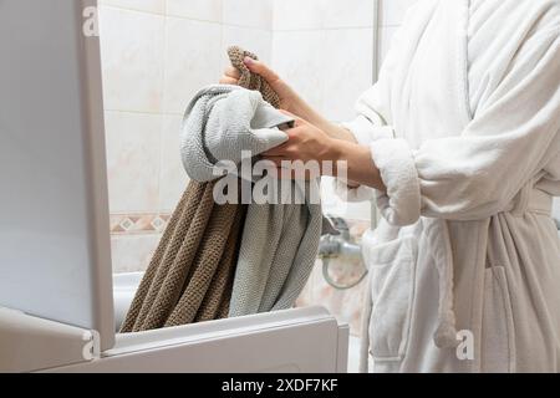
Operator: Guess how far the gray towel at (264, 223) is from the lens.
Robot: around 1.679 m
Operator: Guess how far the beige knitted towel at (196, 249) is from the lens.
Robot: around 1.677 m
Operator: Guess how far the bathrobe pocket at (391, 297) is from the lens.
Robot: around 2.119 m
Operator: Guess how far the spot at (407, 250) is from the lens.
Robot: around 2.081 m
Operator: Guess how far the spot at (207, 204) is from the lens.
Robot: around 1.688 m
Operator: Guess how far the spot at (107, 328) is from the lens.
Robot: around 1.345 m
